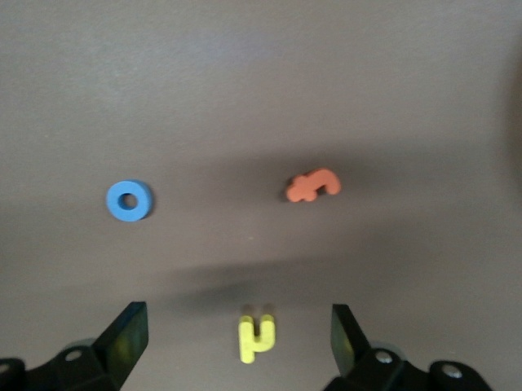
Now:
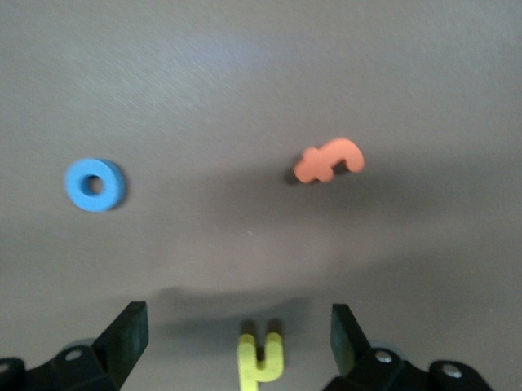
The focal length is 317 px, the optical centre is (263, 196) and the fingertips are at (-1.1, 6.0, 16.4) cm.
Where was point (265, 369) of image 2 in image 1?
[260, 342]
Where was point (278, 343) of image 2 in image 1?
[271, 322]
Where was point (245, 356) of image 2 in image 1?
[244, 332]
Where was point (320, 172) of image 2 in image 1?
[306, 194]
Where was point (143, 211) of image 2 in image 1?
[166, 220]
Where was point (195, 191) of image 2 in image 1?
[208, 206]
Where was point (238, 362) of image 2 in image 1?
[239, 336]
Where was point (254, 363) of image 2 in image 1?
[252, 338]
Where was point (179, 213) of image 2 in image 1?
[195, 221]
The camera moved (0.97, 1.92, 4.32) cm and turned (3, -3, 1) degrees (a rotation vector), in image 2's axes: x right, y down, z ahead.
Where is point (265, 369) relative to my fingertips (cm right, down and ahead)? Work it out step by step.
Match in image 1: (260, 342)
Lens distortion: small
Corrected for the turn = (260, 342) rotated by (-3, 3, -1) degrees = (280, 363)
Parallax in x = 280 − 265 = 15 px
Pixels from centre = 280 − 263 = 17 px
Depth = (focal length × move right − pixels from centre × move ahead) / parallax = (317 × 0.97 − 17 × 4.32) / 15 = (307.49 − 73.44) / 15 = 234.05 / 15 = 15.6 cm
Right of the camera = (x − centre x) × depth / focal length = (265 − 263) × 15.6 / 317 = 0.1 cm
Down from the camera = (y − centre y) × depth / focal length = (369 − 196) × 15.6 / 317 = 8.5 cm
From the fingertips = (right, down, depth) − fingertips = (0.1, 8.5, 15.6) − (-1.1, 6.0, 16.4) = (1.2, 2.5, -0.8) cm
Between the fingers? no
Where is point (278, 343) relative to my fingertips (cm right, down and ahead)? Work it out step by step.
Match in image 1: (271, 322)
Lens distortion: small
Corrected for the turn = (271, 322) rotated by (-3, 3, -1) degrees = (290, 342)
Parallax in x = 290 − 278 = 12 px
Pixels from centre = 290 − 263 = 27 px
Depth = (focal length × move right − pixels from centre × move ahead) / parallax = (317 × 0.97 − 27 × 4.32) / 12 = (307.49 − 116.64) / 12 = 190.85 / 12 = 15.9 cm
Right of the camera = (x − centre x) × depth / focal length = (278 − 263) × 15.9 / 317 = 0.8 cm
Down from the camera = (y − centre y) × depth / focal length = (343 − 196) × 15.9 / 317 = 7.4 cm
From the fingertips = (right, down, depth) − fingertips = (0.8, 7.4, 15.9) − (-1.1, 6.0, 16.4) = (1.9, 1.4, -0.5) cm
Between the fingers? maybe
